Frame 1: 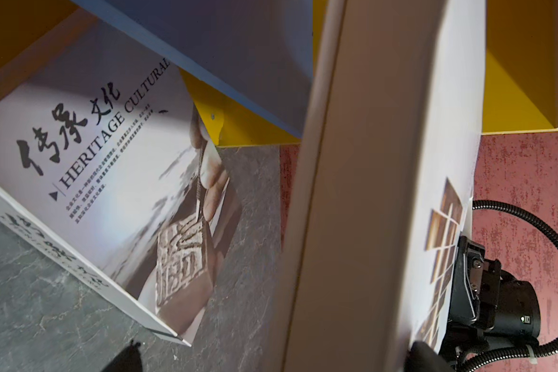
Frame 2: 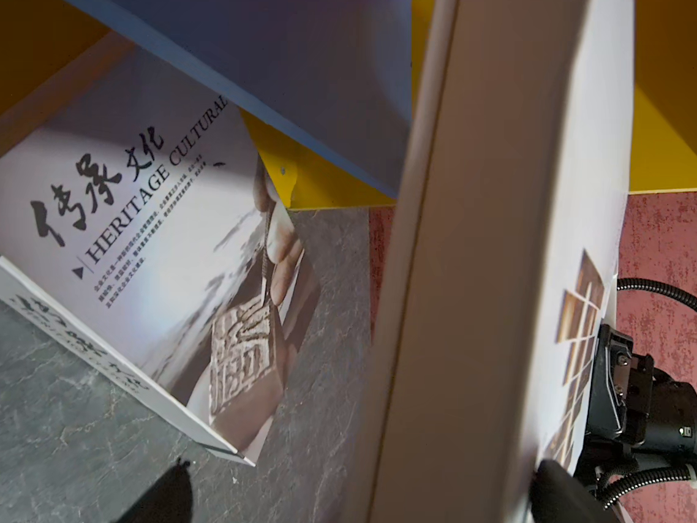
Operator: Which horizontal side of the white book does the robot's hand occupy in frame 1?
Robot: right
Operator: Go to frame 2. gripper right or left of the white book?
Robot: right
